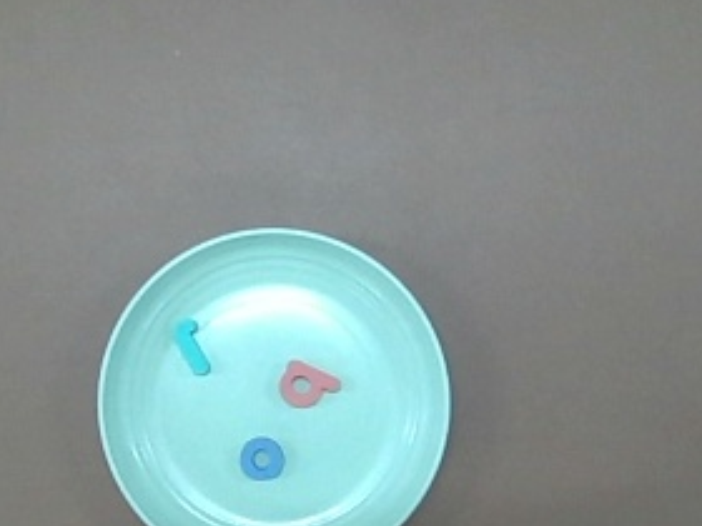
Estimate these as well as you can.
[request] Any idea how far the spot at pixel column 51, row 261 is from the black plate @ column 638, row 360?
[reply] This image doesn't seem to have a black plate in it.
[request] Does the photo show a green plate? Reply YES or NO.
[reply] YES
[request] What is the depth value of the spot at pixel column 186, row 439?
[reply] 549 mm
